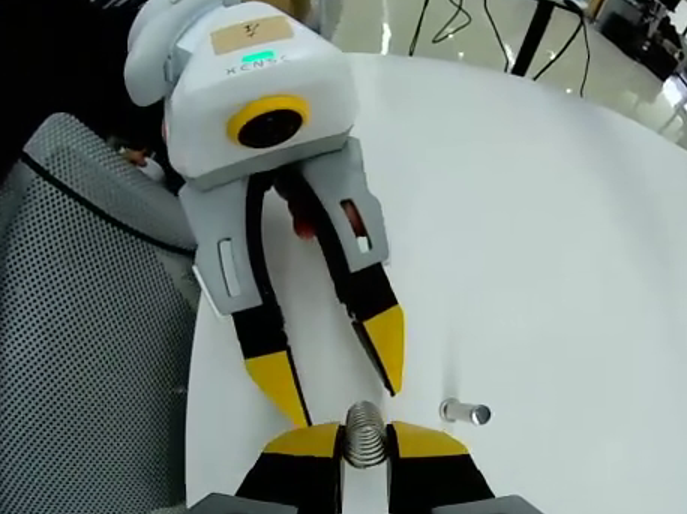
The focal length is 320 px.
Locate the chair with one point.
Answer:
(59,384)

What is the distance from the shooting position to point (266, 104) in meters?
0.084

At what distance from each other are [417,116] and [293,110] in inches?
10.53

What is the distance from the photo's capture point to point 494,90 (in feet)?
1.136

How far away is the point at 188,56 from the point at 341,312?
188mm

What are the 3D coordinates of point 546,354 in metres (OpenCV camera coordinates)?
(0.161, 0.074, 0.207)

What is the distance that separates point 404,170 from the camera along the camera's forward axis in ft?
0.925

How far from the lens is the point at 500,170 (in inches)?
11.18

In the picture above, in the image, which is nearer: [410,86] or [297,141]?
[297,141]

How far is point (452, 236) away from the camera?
0.827 ft

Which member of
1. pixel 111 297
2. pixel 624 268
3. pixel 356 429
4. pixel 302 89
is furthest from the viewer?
pixel 624 268

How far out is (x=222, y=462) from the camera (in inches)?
7.09

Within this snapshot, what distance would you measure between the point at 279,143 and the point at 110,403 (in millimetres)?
209

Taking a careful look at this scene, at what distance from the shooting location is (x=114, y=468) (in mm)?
150

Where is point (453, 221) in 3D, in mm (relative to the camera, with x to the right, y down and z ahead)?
(93, -32, 258)

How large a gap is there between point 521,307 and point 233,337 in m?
0.225

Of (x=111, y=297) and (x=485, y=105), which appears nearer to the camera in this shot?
(x=111, y=297)

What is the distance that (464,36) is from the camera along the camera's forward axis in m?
1.706
